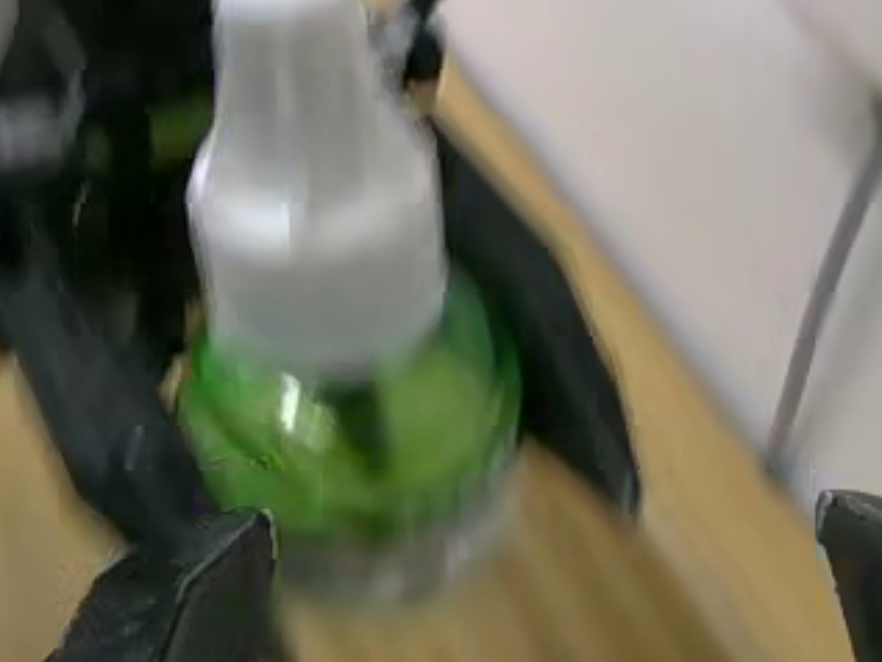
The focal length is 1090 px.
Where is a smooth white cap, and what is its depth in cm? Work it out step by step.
Location: (313, 196)
Opposite edges: (194, 170), (433, 147)
Span in pixels = sqrt((433 - 194)^2 + (170 - 147)^2) = 240 px
Actual span: about 2.4 cm
Depth = focal length * actual span / span in pixels = 1090 * 2.4 / 240 = 10.9 cm
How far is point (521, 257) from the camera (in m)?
0.150
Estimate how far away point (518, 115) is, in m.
0.546
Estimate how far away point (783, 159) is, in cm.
35.7
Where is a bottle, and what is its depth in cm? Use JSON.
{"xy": [351, 382], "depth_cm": 12.3}
